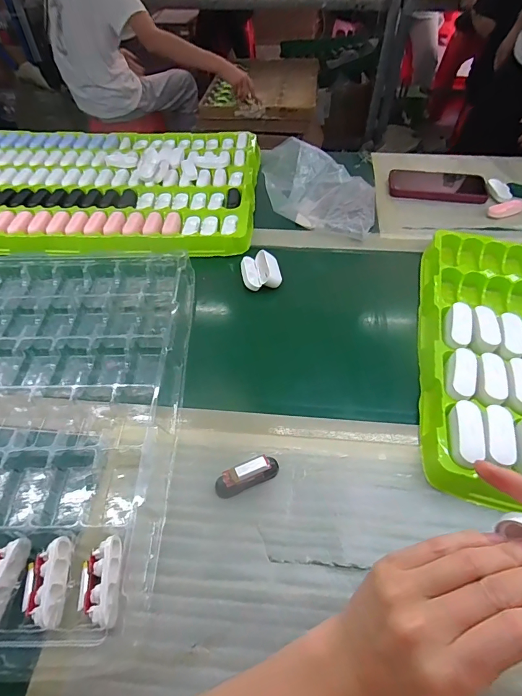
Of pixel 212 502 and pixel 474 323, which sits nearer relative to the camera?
pixel 212 502

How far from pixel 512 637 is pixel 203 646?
0.218 m

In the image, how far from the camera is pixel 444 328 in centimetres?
46.6

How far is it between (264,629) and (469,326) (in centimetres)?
37.5

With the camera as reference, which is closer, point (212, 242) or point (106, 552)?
point (106, 552)

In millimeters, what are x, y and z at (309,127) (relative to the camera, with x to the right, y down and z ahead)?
(203, -922, 1606)

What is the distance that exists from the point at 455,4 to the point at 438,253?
1889mm

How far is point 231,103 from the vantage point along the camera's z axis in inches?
60.84

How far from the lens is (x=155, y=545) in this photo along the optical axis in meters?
0.327

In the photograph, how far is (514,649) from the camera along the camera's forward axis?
16.5 centimetres

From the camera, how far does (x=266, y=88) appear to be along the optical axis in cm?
164.7

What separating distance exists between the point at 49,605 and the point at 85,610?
27mm

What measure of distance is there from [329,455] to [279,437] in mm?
53

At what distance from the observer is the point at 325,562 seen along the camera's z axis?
32.2 centimetres

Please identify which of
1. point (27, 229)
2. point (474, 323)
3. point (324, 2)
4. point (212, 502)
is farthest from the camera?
point (324, 2)

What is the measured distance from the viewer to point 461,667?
0.165m

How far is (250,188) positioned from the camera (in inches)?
26.97

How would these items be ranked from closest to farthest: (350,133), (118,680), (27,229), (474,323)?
(118,680), (474,323), (27,229), (350,133)

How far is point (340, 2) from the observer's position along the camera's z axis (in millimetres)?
1697

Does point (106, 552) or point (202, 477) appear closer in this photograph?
point (106, 552)

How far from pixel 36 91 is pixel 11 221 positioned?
5.758 feet

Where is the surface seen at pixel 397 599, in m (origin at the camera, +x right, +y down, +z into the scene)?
(0.068, 0.124, 0.191)

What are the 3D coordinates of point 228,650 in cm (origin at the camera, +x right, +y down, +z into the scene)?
(-2.4, 22.6, 28.6)
